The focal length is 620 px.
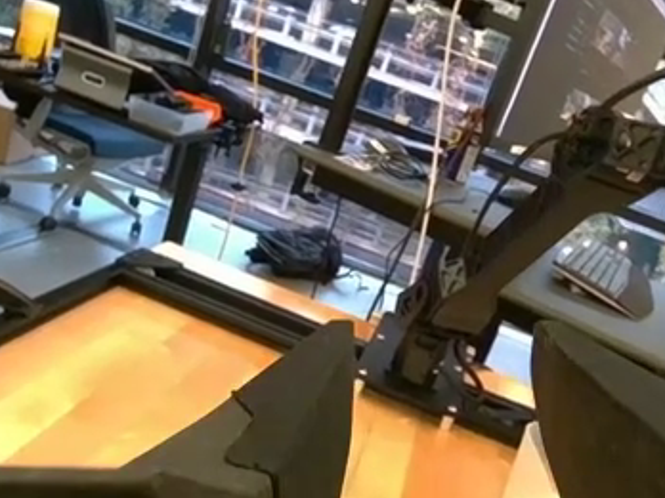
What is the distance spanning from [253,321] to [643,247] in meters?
3.035

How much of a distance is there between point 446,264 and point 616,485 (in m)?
0.598

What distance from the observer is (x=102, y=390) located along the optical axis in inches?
22.40

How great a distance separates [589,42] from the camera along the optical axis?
3.210 ft

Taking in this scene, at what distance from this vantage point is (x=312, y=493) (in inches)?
2.97

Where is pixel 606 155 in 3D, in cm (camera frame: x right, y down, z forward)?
(20.6, -7.0, 44.7)

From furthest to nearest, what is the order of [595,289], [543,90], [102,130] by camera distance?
[102,130]
[595,289]
[543,90]

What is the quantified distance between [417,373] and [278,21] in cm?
315.5

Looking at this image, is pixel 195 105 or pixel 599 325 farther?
pixel 195 105

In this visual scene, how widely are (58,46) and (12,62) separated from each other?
0.186 m

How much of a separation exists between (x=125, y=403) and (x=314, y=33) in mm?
3188

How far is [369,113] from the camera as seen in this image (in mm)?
3432

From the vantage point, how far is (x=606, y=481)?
0.241 ft

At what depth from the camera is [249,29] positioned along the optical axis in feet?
11.589

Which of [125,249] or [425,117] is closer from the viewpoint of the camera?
[125,249]

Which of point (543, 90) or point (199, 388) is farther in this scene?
point (543, 90)

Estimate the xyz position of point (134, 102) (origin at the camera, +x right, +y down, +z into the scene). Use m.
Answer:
(-0.607, -0.456, 1.967)

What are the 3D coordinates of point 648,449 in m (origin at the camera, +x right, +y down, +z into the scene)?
(0.034, 0.021, 0.063)

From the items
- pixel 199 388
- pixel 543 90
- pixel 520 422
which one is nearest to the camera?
pixel 199 388

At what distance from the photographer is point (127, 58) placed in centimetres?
199.6

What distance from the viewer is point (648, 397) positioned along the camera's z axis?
71 millimetres

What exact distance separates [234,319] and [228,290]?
0.070 meters

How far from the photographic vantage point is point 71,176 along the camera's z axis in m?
3.080
